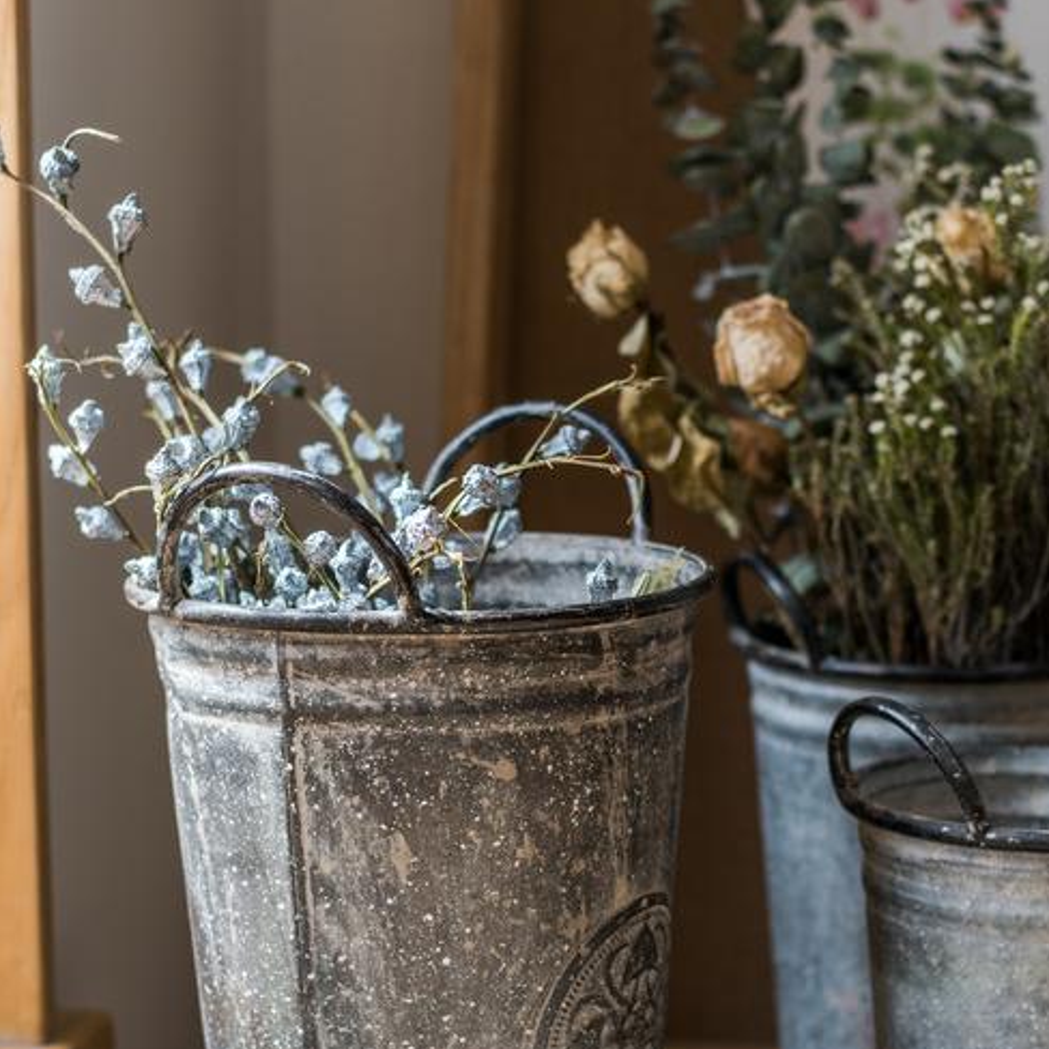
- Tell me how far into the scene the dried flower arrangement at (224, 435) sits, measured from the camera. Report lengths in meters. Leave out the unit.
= 1.29
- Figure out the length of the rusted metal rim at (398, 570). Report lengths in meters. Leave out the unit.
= 0.19
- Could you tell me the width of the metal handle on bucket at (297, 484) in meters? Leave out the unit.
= 0.08
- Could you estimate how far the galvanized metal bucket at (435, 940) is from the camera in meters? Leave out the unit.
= 1.30
